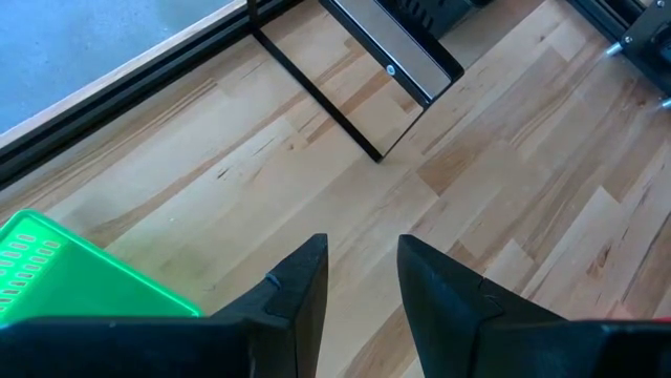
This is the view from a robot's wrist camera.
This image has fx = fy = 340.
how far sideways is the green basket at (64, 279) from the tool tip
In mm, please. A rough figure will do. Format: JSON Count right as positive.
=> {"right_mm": -241}
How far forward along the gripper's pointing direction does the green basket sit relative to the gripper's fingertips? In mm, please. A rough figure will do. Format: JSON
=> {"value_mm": 143}
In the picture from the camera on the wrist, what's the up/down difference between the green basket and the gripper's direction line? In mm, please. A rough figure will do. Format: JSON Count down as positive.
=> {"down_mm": 111}
